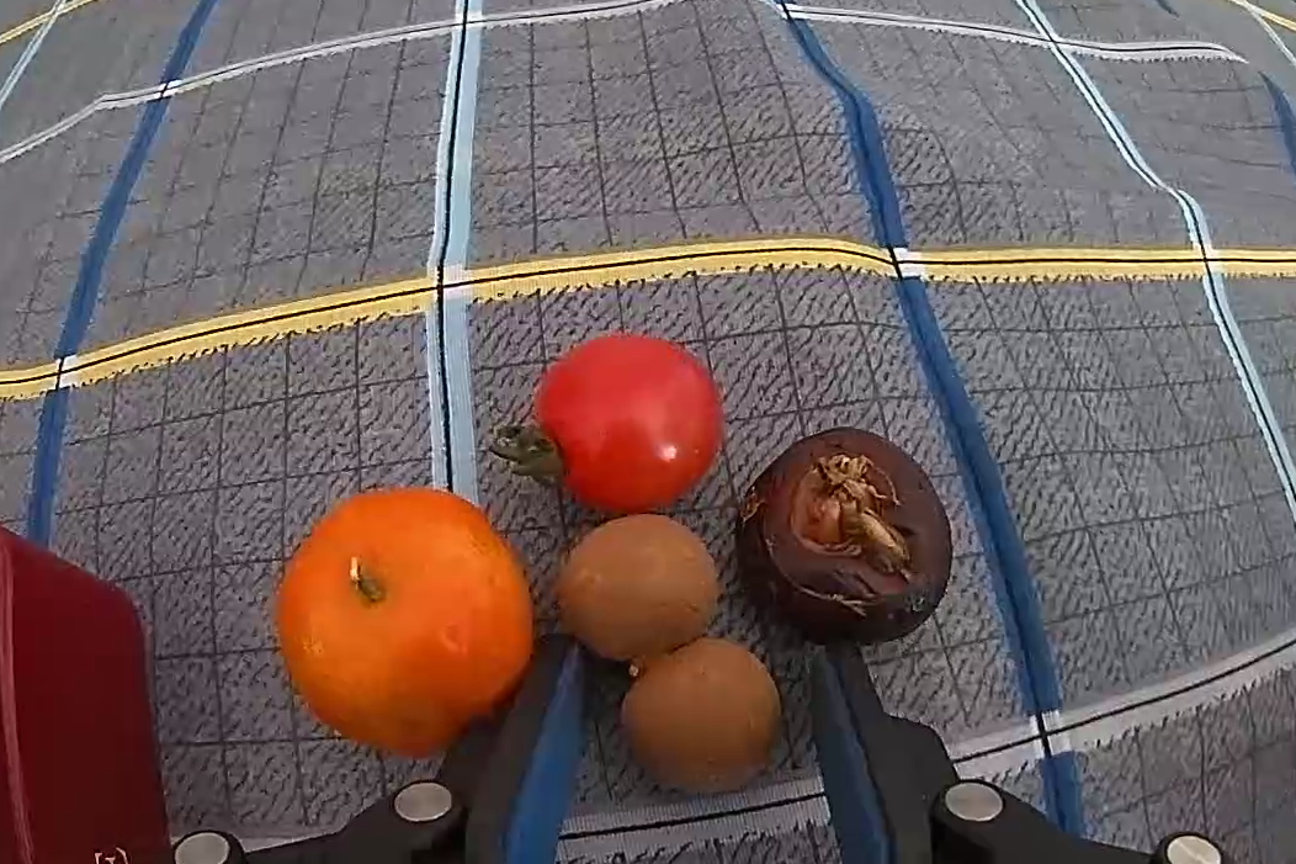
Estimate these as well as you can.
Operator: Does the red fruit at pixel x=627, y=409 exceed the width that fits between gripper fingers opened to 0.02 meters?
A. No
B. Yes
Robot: B
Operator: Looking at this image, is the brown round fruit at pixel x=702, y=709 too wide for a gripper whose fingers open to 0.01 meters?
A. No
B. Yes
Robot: B
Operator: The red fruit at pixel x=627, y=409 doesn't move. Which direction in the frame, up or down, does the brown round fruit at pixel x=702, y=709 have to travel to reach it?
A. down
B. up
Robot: B
